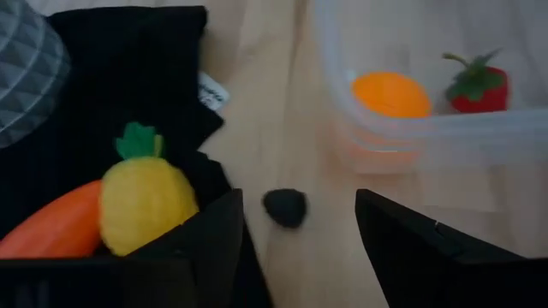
> A bar sliding in from the right side of the image would reach which one last, the orange carrot or the small red strawberry @ (476, 94)?
The orange carrot.
> If the orange carrot is towed to the left on screen, is it being pulled toward the small red strawberry @ (476, 94)?
No.
> Suppose the wrist-camera picture is spun 180 degrees. Of the small red strawberry @ (476, 94) or the orange carrot, which ends up closer to the image's top?
The orange carrot.
> With y growing downward, would a filter keeping objects whose y is smaller than the y of the orange carrot keep the small red strawberry @ (476, 94)?
Yes.
